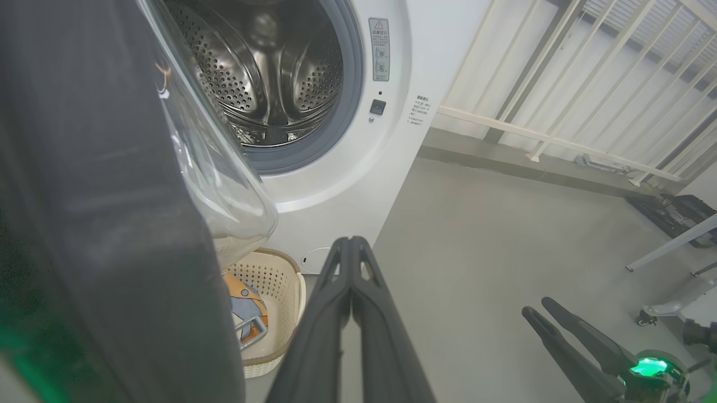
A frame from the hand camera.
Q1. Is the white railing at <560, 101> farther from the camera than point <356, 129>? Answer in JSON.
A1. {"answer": true}

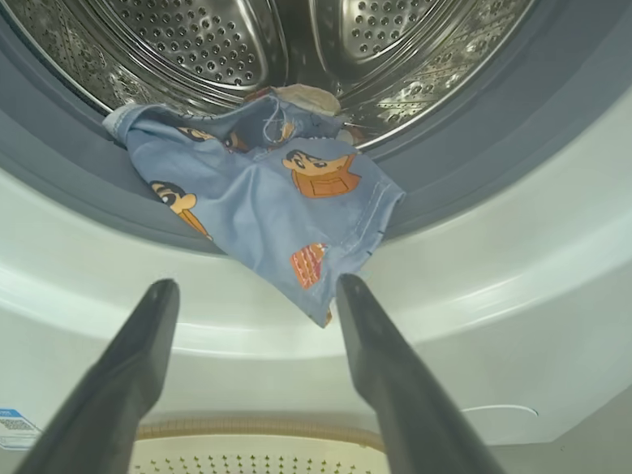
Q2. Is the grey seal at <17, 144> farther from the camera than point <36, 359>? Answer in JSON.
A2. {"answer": false}

